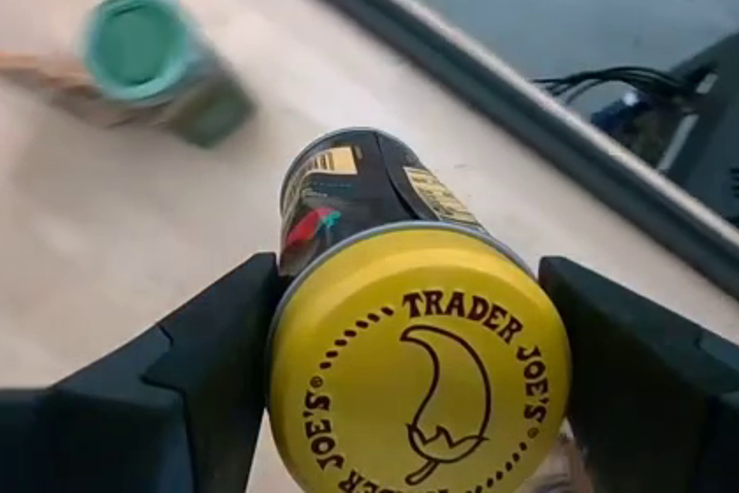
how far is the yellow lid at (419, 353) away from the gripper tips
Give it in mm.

Around 30 mm

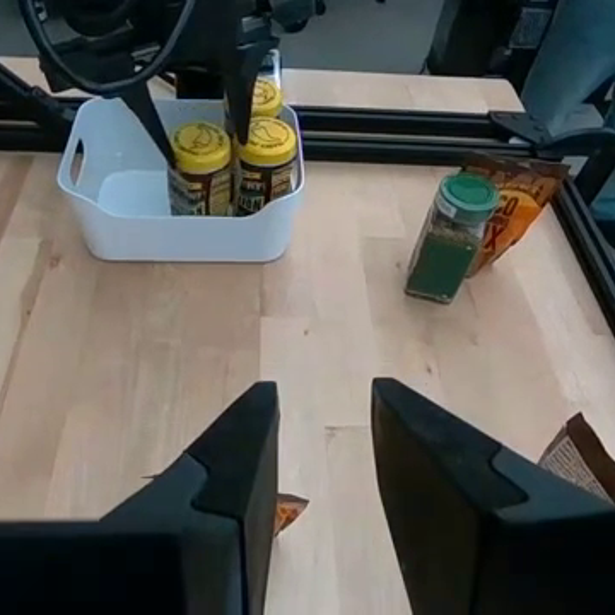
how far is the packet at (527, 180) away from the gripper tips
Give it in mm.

Around 389 mm

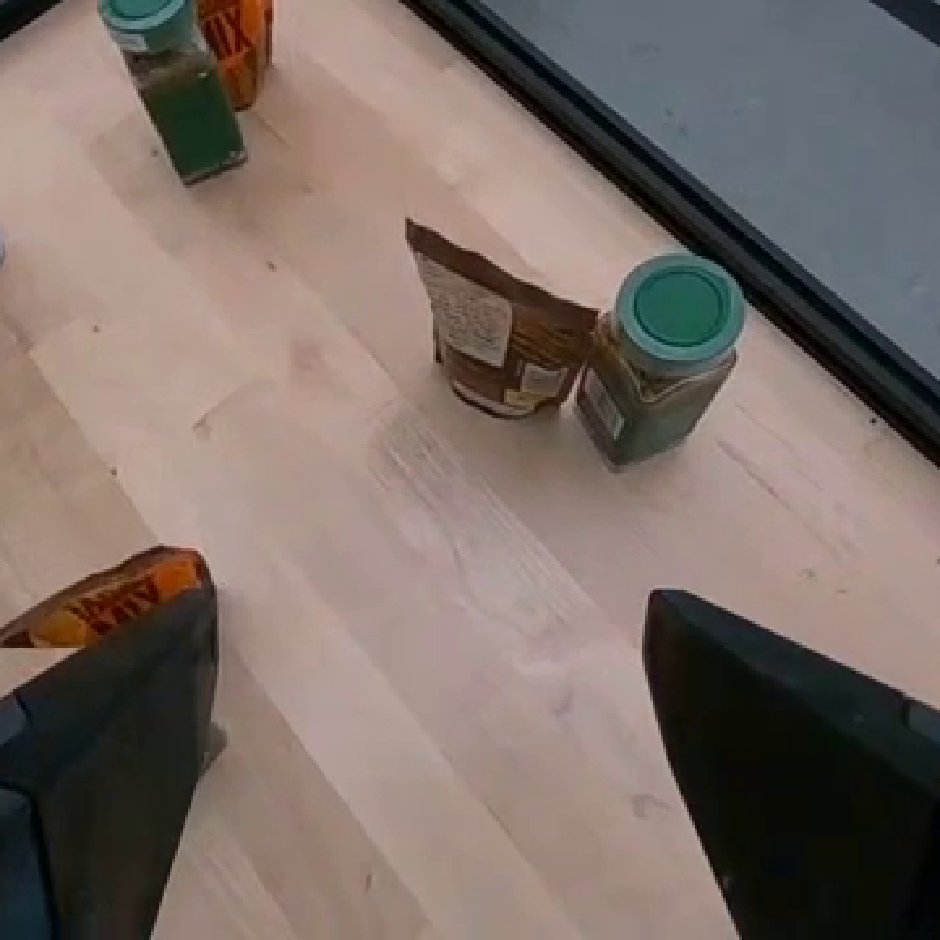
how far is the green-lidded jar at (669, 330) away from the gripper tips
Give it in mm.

Around 232 mm

